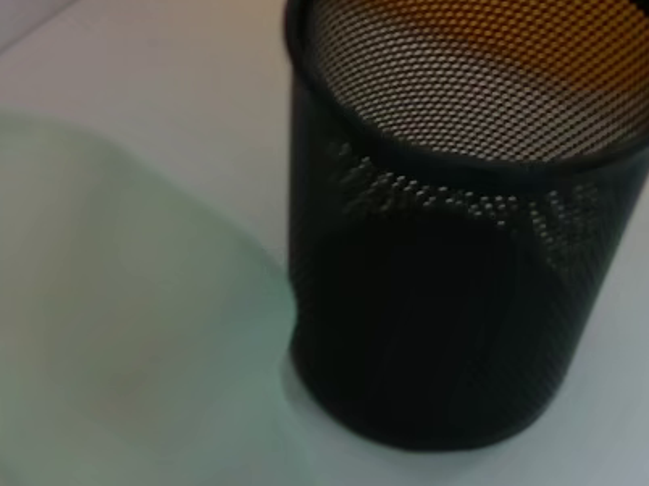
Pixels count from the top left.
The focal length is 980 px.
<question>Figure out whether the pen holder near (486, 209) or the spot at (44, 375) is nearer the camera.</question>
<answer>pen holder near (486, 209)</answer>
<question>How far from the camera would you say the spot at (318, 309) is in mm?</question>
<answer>228</answer>
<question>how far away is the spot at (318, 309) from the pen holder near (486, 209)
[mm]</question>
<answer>61</answer>
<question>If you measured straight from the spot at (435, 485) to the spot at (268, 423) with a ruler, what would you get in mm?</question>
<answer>49</answer>
